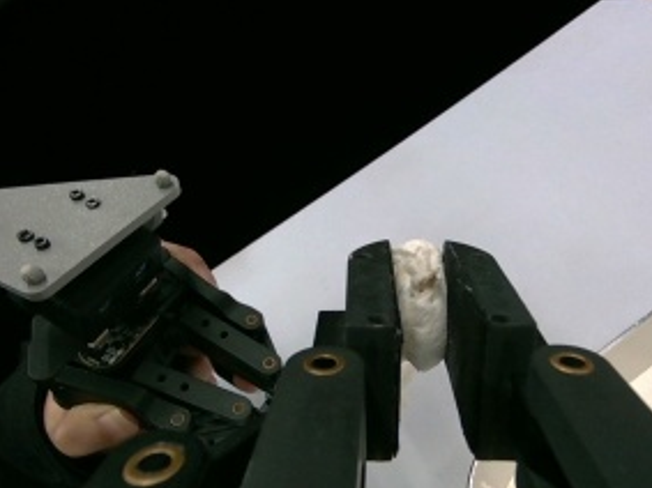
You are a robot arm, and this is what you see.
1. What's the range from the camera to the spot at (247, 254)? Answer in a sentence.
It's 495 millimetres away.
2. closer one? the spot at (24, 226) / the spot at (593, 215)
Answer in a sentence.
The spot at (24, 226) is nearer the lens.
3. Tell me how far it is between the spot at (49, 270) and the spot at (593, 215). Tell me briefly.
About 265 millimetres, straight-line.
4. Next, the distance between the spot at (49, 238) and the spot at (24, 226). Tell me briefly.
Best guess: 10 millimetres.
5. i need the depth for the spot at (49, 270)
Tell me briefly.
159 millimetres or so.
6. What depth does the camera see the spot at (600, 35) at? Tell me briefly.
Approximately 434 millimetres.
